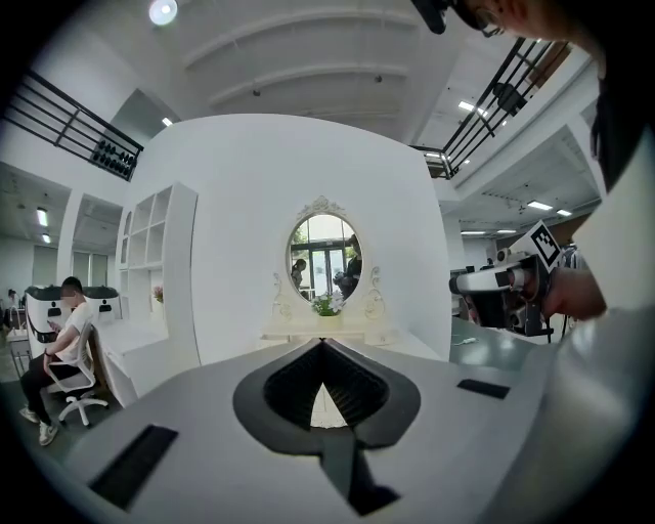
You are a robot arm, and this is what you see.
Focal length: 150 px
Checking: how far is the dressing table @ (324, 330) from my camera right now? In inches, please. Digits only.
29.8
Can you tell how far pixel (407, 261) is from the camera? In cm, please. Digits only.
88.9
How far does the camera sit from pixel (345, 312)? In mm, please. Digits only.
863
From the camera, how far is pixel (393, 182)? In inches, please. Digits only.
37.5
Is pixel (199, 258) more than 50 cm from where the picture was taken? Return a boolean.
true
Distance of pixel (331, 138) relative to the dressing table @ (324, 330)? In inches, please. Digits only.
52.7
